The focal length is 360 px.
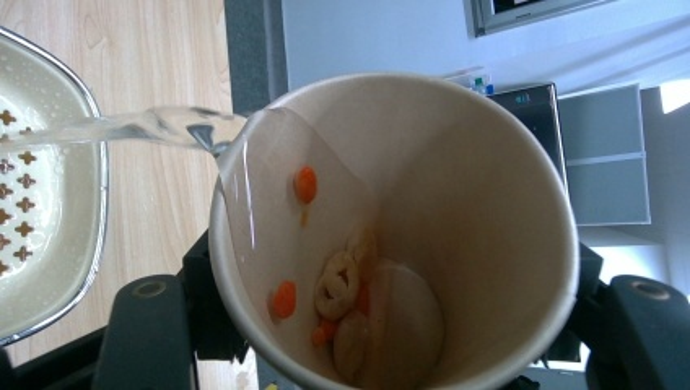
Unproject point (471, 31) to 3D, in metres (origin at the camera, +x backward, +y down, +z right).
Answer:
(-1.309, -0.608, 0.473)

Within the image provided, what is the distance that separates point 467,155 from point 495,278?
0.033 m

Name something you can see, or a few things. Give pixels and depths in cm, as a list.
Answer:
- strainer (49, 202): 19.1 cm

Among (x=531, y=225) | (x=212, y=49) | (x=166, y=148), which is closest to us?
(x=531, y=225)

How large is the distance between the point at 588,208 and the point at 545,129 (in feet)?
1.453

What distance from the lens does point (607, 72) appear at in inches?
56.09

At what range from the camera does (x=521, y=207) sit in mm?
82

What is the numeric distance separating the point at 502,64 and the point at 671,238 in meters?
1.250

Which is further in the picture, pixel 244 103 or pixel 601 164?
pixel 601 164

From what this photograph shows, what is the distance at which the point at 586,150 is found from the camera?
1629mm

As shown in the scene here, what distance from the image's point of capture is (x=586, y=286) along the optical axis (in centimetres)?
7.1

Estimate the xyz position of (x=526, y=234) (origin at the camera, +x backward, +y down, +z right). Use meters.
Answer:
(-0.081, 0.009, 0.042)

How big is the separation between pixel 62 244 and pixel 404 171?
0.188 meters

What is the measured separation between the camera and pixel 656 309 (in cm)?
5.9

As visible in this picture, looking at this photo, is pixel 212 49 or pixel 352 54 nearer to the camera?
pixel 212 49

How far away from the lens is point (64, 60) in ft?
0.989

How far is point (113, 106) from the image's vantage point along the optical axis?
0.336m

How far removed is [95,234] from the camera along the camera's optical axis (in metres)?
0.189
